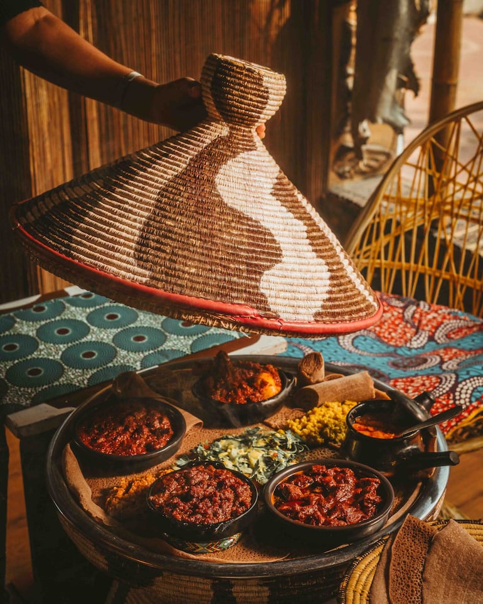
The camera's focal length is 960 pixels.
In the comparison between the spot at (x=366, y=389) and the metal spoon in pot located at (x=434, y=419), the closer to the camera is the metal spoon in pot located at (x=434, y=419).
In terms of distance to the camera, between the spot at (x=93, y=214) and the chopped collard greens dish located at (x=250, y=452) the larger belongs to the chopped collard greens dish located at (x=250, y=452).
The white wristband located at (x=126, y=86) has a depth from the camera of 1.183 m.
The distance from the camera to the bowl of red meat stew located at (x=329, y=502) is 1.089 m.
